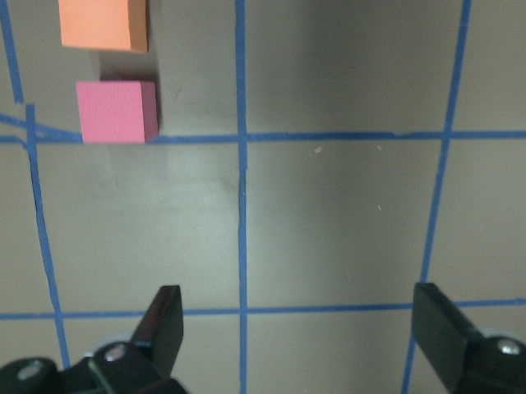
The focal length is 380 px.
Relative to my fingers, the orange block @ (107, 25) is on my left.
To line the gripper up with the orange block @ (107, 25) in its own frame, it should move 16 cm to the left and 15 cm up.
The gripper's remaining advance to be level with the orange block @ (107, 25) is 22 cm.
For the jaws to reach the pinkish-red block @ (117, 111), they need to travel 16 cm to the left, 7 cm up and 22 cm forward.
